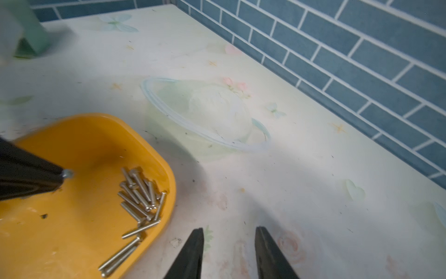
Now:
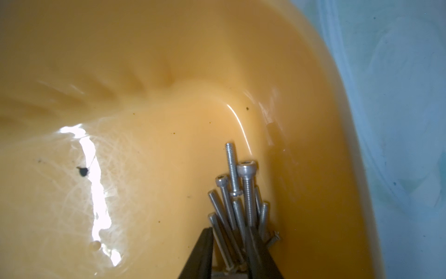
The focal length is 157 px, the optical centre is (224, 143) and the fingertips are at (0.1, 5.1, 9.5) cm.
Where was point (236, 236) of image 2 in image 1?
[140, 205]
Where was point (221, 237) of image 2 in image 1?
[129, 209]
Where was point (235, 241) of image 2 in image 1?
[140, 208]
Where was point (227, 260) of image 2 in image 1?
[137, 217]
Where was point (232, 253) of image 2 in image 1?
[139, 213]
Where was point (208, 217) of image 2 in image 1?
[120, 204]
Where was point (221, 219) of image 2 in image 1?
[128, 201]
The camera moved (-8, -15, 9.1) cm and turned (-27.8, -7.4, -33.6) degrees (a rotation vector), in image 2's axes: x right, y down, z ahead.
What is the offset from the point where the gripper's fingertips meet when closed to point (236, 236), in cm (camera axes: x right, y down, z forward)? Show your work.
In image 1: (140, 205)
Lens distortion: small
Corrected for the turn = (140, 205) rotated by (27.8, 7.4, 33.6) degrees = (166, 81)
Parallax in y = 81 − 236 = -155 px
Pixels from centre = 81 − 143 = -62 px
Depth = (focal length × move down − pixels from centre × move ahead) / parallax = (157 × (-15) − (-62) × 9.1) / (-155) = (-2355 − (-564.2)) / (-155) = -1790.8 / (-155) = 11.6 cm
Right of the camera ≈ 0.9 cm
Down from the camera ≈ 6.4 cm
From the fingertips = (right, down, depth) − fingertips = (0.9, 6.4, 11.6) − (0.1, 5.1, 9.5) = (0.8, 1.3, 2.1) cm
Between the fingers? no
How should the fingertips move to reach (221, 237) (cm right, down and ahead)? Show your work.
In image 1: (129, 209)
Lens distortion: small
Corrected for the turn = (129, 209) rotated by (27.8, 7.4, 33.6) degrees = (156, 79)
Parallax in y = 79 − 237 = -158 px
Pixels from centre = 79 − 143 = -64 px
Depth = (focal length × move down − pixels from centre × move ahead) / parallax = (157 × (-15) − (-64) × 9.1) / (-158) = (-2355 − (-582.4)) / (-158) = -1772.6 / (-158) = 11.2 cm
Right of the camera ≈ -0.3 cm
Down from the camera ≈ 6.2 cm
From the fingertips = (right, down, depth) − fingertips = (-0.3, 6.2, 11.2) − (0.1, 5.1, 9.5) = (-0.4, 1.1, 1.7) cm
Between the fingers? no
